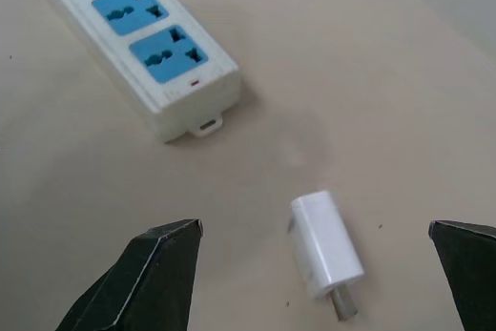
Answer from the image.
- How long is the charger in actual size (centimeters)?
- approximately 6.4 cm
